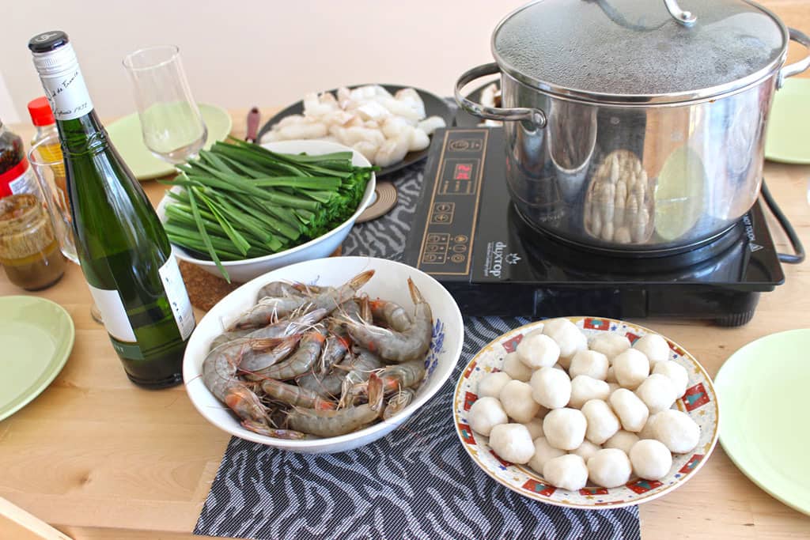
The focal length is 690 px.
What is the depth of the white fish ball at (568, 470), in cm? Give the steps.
Endpoints: (542, 472), (588, 472)
Physical size ≈ 4.5 cm
Size in the image = 588 − 542 = 46 px
Depth = focal length × physical size ÷ size in the image = 690 × 4.5 ÷ 46 = 67.5 cm
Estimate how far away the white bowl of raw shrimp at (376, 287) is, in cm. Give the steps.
Endpoints: (184, 352), (462, 350)
Physical size ≈ 34.9 cm
Size in the image = √((462 − 184)² + (352 − 350)²) = 278 px
Depth = focal length × physical size ÷ size in the image = 690 × 34.9 ÷ 278 = 86.6 cm
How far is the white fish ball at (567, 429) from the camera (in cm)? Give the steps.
Endpoints: (542, 429), (586, 429)
Physical size ≈ 4.5 cm
Size in the image = 586 − 542 = 44 px
Depth = focal length × physical size ÷ size in the image = 690 × 4.5 ÷ 44 = 70.6 cm
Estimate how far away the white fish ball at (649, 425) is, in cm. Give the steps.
Endpoints: (655, 414), (655, 439)
Physical size ≈ 2.7 cm
Size in the image = 439 − 414 = 25 px
Depth = focal length × physical size ÷ size in the image = 690 × 2.7 ÷ 25 = 74.5 cm
